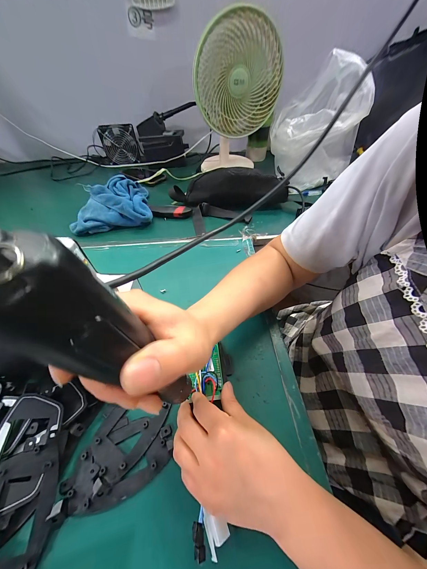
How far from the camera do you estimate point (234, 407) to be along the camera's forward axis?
0.736 ft

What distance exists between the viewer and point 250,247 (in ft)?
1.497

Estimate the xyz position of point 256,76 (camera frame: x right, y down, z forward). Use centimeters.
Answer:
(10.8, -52.9, 52.7)

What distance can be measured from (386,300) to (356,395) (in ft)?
0.456

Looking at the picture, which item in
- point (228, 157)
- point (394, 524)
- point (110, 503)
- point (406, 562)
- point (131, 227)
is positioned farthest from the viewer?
point (228, 157)

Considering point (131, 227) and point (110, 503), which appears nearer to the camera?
point (110, 503)

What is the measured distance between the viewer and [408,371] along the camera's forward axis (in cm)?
20.2

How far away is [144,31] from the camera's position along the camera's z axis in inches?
26.85

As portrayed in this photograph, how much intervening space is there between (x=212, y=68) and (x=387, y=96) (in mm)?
566

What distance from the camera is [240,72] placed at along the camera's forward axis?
20.38 inches

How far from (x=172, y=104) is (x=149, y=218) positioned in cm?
136.7

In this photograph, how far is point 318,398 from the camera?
332 millimetres

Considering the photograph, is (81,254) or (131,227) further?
(131,227)

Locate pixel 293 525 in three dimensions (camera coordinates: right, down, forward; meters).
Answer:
(0.063, 0.193, 0.152)

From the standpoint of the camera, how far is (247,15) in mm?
479

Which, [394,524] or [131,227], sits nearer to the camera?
[394,524]

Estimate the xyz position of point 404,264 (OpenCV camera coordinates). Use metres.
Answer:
(0.196, -0.019, 0.207)

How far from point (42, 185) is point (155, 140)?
441mm

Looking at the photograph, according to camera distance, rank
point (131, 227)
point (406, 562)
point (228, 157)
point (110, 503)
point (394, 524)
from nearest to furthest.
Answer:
point (406, 562), point (110, 503), point (394, 524), point (131, 227), point (228, 157)

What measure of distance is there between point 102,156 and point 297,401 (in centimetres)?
107.9

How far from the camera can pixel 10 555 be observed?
6.63 inches

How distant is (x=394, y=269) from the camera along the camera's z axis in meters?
0.215

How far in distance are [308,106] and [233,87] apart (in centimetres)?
24.5
